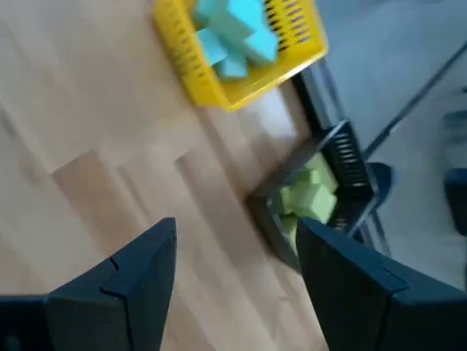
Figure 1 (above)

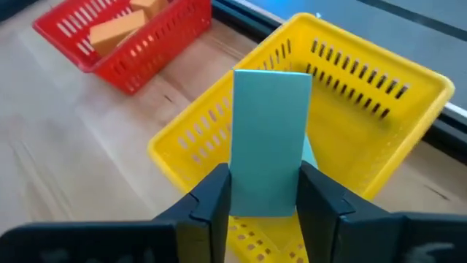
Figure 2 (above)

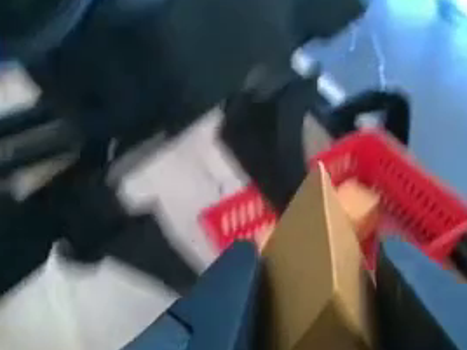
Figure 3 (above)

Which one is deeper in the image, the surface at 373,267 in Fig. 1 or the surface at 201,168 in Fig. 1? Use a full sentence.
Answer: Of the surface at 201,168 in Fig. 1 and the surface at 373,267 in Fig. 1, the more distant from the viewpoint is the surface at 201,168 in Fig. 1.
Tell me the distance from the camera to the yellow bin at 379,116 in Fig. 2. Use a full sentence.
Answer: The yellow bin at 379,116 in Fig. 2 lies at roughly 18.5 centimeters from the camera.
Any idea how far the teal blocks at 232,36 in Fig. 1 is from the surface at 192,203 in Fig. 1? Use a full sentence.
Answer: The straight-line distance between the teal blocks at 232,36 in Fig. 1 and the surface at 192,203 in Fig. 1 is 15.2 centimeters.
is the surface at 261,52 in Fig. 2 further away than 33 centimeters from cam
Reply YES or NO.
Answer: NO
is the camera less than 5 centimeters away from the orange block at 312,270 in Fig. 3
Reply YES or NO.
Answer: NO
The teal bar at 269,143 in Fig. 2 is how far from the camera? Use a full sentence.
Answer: Looking through the camera, the teal bar at 269,143 in Fig. 2 is about 9.1 centimeters away.
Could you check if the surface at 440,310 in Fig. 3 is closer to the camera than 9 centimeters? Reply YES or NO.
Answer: YES
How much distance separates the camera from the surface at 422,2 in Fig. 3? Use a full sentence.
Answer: The z-distance from the camera to the surface at 422,2 in Fig. 3 is 242.8 centimeters.
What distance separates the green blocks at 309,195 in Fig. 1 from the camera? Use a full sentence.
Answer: The green blocks at 309,195 in Fig. 1 is at a depth of 31.3 centimeters.
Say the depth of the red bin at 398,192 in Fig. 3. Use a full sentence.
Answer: In camera coordinates, the red bin at 398,192 in Fig. 3 has a depth of 40.9 centimeters.
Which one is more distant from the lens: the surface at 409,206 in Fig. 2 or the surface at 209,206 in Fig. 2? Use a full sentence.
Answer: Comparing the surface at 209,206 in Fig. 2 and the surface at 409,206 in Fig. 2, the more distant object is the surface at 409,206 in Fig. 2.
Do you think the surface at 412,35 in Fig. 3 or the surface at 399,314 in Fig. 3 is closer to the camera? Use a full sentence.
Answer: Between the surface at 412,35 in Fig. 3 and the surface at 399,314 in Fig. 3, the one closer to the camera is the surface at 399,314 in Fig. 3.
